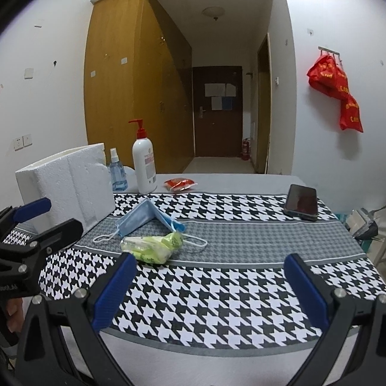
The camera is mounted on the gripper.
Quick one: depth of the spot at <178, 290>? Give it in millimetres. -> Approximately 204 millimetres.
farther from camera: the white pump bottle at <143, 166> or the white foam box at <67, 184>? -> The white pump bottle.
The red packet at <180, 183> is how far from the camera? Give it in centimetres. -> Approximately 46.8 centimetres.
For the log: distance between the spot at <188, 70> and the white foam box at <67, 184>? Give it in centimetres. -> Approximately 364.5 centimetres.
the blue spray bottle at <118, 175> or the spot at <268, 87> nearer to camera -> The blue spray bottle at <118, 175>.
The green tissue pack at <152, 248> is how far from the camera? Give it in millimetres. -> Approximately 239 millimetres.
